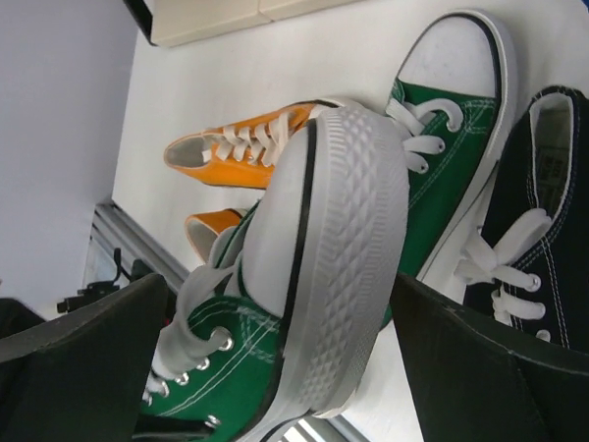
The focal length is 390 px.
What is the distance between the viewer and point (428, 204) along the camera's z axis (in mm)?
275

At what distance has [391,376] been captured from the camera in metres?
0.339

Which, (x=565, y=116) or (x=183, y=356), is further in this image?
(x=565, y=116)

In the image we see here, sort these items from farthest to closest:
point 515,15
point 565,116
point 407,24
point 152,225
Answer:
point 152,225
point 407,24
point 515,15
point 565,116

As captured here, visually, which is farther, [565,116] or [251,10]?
[251,10]

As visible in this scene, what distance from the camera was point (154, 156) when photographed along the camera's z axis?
611mm

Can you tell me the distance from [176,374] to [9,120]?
0.653 metres

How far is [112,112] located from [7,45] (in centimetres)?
18.1

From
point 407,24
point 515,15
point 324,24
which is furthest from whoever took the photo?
point 324,24

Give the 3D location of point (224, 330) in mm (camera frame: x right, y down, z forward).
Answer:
(-26, 40, 139)

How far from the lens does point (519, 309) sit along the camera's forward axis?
0.204 meters

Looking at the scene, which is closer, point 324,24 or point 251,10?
point 324,24

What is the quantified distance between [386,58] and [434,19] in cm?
4.7

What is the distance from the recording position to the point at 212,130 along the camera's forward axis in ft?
1.264

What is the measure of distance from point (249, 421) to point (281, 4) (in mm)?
375

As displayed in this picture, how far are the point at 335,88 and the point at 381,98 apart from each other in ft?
0.173

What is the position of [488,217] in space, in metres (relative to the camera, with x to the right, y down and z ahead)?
(0.128, -0.002, 0.254)

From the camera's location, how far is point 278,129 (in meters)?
0.347

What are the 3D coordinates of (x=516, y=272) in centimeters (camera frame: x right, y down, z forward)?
(11.7, 2.7, 20.3)

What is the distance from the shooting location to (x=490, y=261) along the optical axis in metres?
0.209

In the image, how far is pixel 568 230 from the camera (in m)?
0.203

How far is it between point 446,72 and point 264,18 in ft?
0.785

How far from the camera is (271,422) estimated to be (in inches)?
6.04
